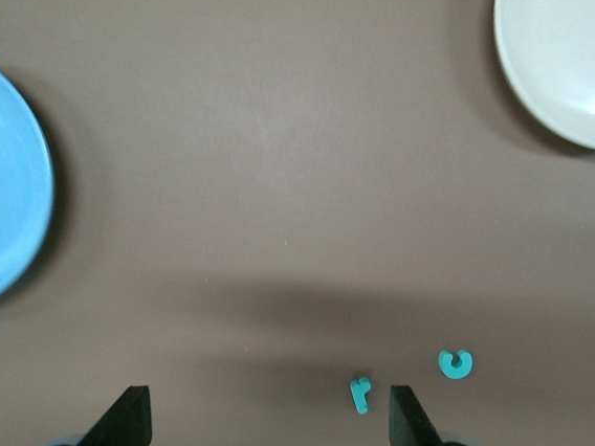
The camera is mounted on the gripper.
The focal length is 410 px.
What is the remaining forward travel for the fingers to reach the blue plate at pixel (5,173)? 14.9 cm.
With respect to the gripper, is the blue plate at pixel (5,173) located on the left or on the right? Left.
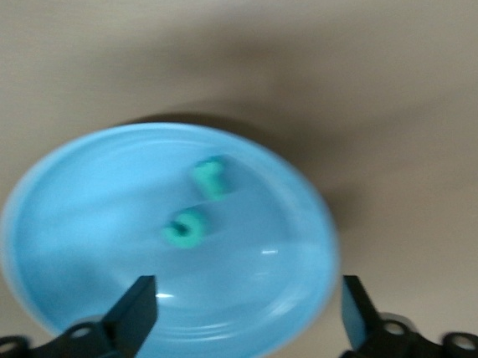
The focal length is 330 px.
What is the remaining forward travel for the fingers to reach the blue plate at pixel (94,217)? 4.3 cm.
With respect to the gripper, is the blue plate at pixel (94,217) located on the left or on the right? Left.
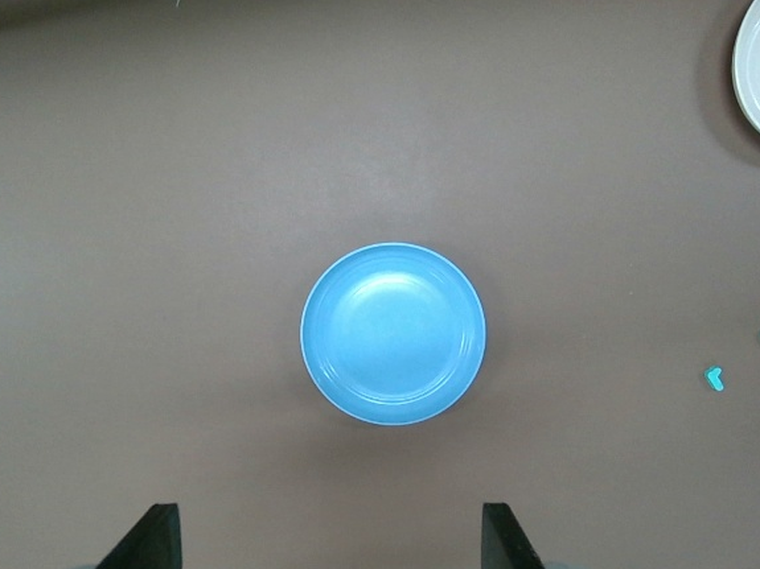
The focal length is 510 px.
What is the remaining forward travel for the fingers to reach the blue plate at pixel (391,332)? 40.5 cm.
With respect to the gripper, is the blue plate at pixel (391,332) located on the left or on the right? Right.
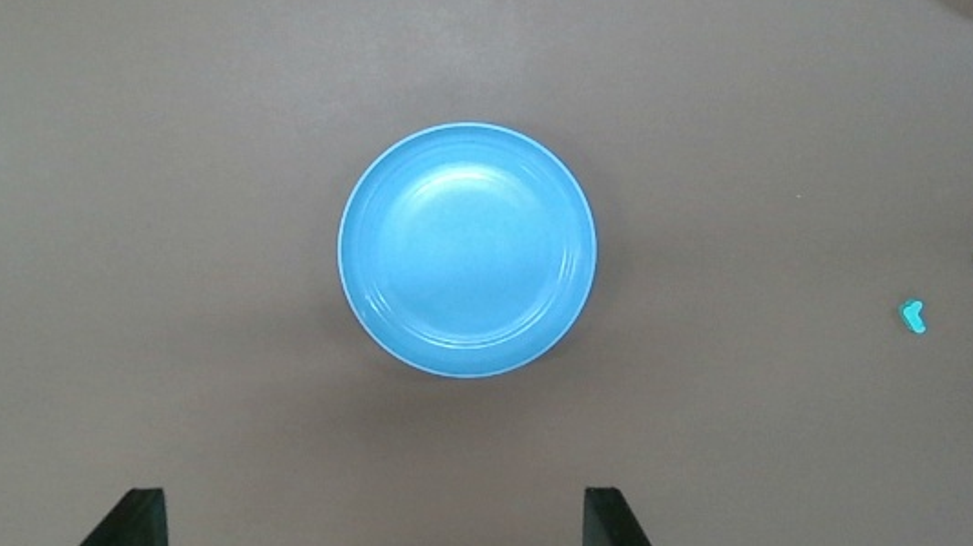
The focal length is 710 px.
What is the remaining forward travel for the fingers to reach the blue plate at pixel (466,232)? 40.0 cm.
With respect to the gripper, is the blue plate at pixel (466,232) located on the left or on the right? Right.
